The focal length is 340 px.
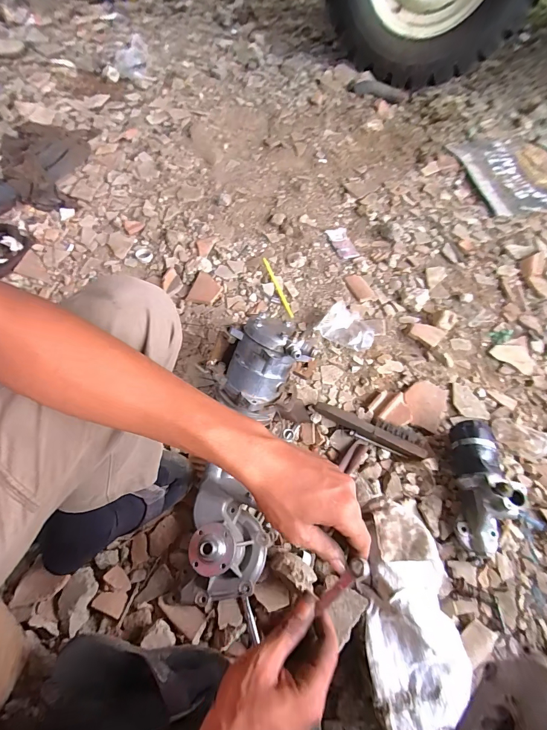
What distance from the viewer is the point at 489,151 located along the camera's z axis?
3.990 feet

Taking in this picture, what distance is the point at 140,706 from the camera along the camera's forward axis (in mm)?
455

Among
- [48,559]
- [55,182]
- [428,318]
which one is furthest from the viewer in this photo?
[55,182]

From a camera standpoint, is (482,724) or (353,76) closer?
(482,724)

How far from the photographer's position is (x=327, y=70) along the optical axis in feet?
4.726

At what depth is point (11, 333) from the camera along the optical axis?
24.3cm

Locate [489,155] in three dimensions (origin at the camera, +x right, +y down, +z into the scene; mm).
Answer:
(764, -743, 1206)

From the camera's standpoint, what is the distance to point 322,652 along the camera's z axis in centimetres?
28.6

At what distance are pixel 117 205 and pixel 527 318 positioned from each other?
1.190 m

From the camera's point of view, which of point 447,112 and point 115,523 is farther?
point 447,112

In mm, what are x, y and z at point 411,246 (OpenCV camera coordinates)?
(402, -346, 993)

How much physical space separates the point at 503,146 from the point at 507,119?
192mm

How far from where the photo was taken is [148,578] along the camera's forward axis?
602 mm

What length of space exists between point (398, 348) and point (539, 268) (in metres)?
0.512

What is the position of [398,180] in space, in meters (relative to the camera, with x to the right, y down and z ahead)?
(0.415, -0.611, 1.129)

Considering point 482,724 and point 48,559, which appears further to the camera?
point 48,559

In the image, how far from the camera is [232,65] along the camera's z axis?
4.790 feet

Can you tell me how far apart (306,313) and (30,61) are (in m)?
1.666

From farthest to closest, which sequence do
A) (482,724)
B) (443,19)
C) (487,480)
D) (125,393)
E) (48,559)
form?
(443,19)
(487,480)
(48,559)
(482,724)
(125,393)

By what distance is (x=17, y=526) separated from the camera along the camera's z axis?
0.339m

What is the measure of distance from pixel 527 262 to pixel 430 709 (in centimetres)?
102.6

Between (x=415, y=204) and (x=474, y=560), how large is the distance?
985 mm

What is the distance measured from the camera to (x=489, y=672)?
36.6 centimetres
